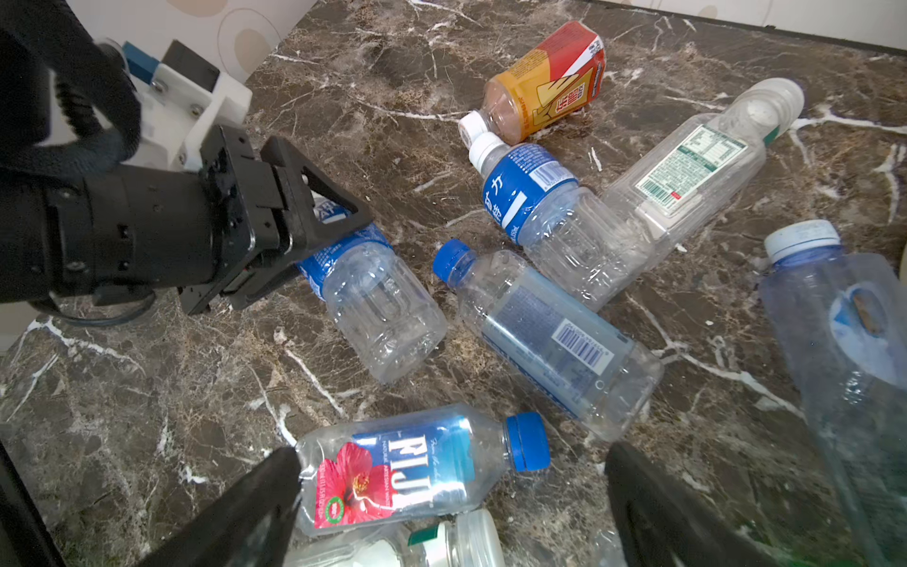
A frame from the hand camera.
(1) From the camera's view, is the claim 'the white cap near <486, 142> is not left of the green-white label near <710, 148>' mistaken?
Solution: yes
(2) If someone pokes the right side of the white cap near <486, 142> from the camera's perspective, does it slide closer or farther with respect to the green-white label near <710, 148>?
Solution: farther
